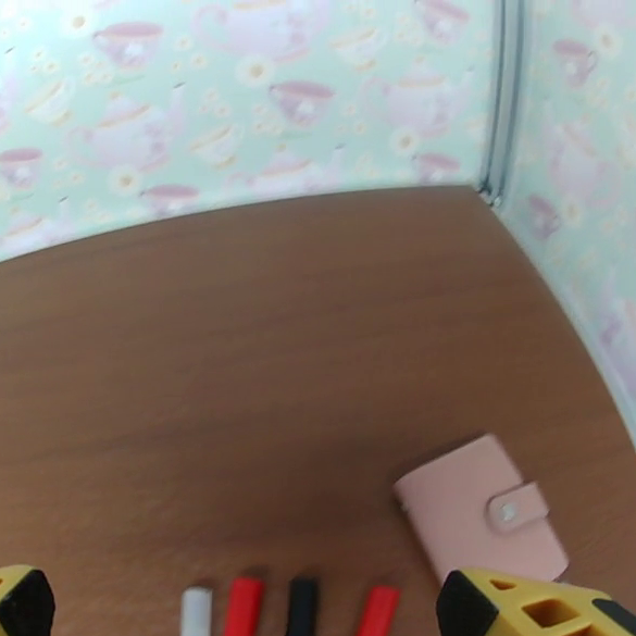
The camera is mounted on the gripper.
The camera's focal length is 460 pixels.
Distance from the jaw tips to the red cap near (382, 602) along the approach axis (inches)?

2.9 in

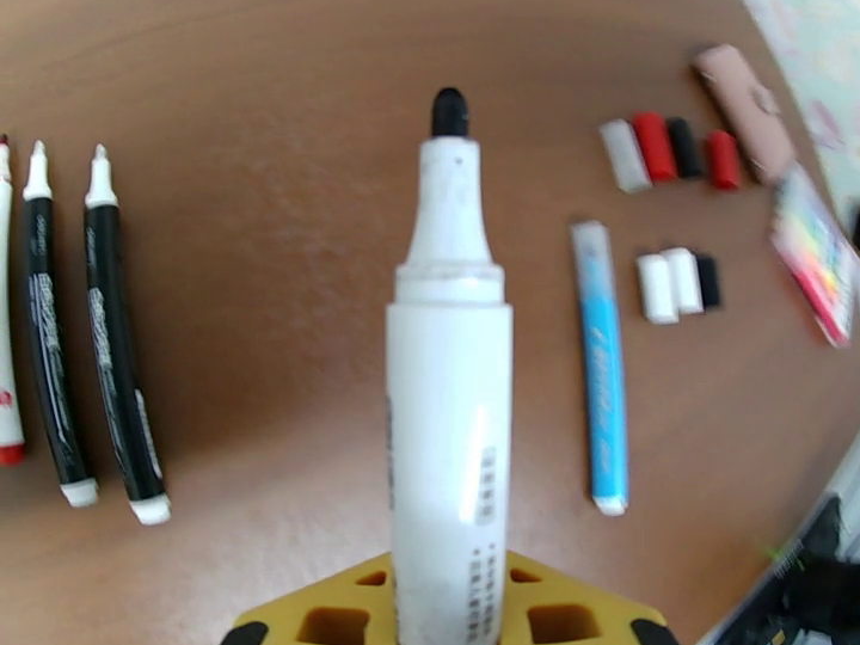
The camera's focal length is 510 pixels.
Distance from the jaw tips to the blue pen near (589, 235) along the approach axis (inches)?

6.3 in

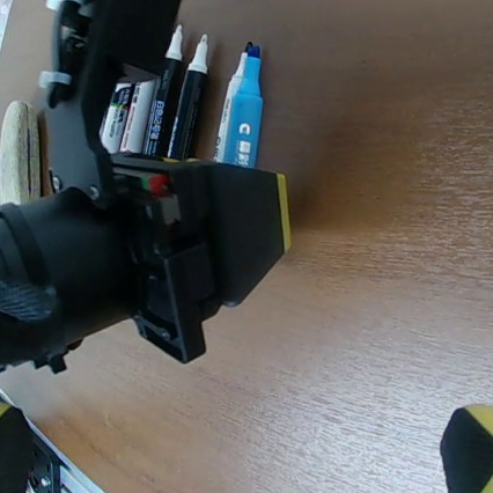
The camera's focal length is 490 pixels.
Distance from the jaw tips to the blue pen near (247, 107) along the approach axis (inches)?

8.2 in

